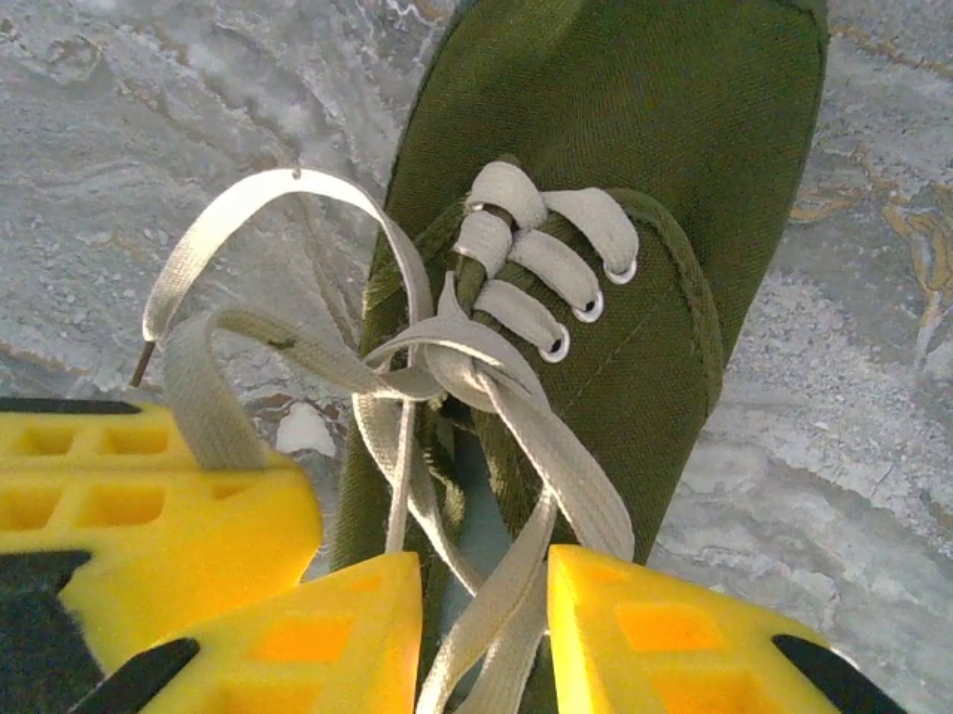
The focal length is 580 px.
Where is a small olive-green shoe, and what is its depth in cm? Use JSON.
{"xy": [673, 104], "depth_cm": 12.9}
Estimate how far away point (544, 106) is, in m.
0.143
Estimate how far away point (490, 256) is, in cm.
11.2
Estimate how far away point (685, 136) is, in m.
0.128
